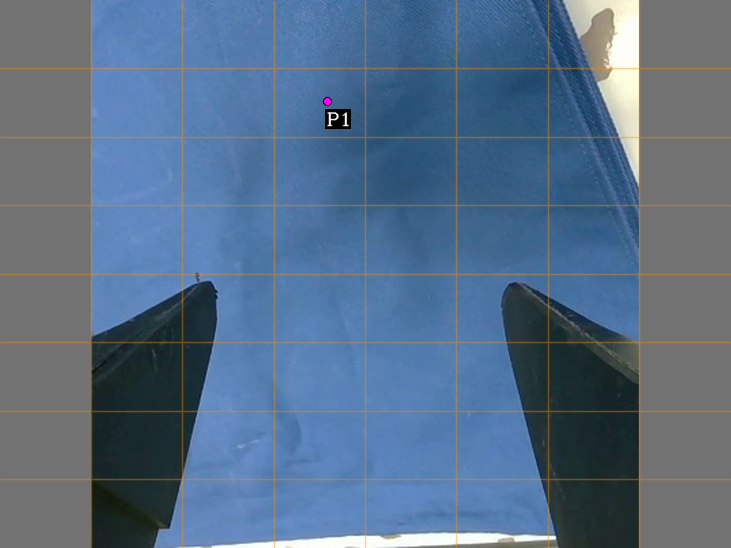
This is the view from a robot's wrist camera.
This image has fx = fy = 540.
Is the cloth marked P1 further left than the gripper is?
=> Yep
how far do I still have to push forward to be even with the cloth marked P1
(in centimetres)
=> Approximately 5.8 centimetres
